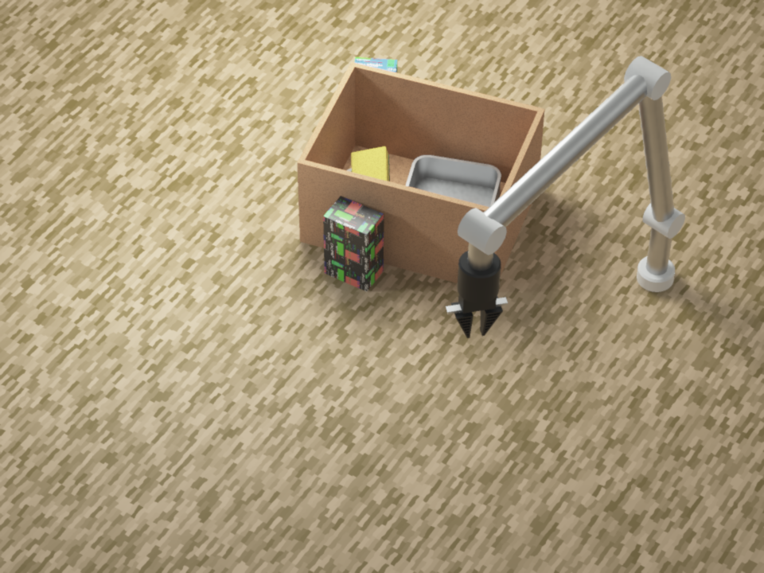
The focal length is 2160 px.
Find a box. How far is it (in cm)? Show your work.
Position in the image: (353, 243)
Endpoints: (324, 243), (383, 243)
Span in pixels = 383 − 324 = 59 px
Real span ≈ 11.3 cm
Distance from the camera = focal length × real span / span in pixels = 2160 × 11.3 / 59 = 413.7 cm
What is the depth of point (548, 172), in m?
3.555
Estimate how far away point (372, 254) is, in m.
4.108
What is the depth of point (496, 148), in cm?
429.5
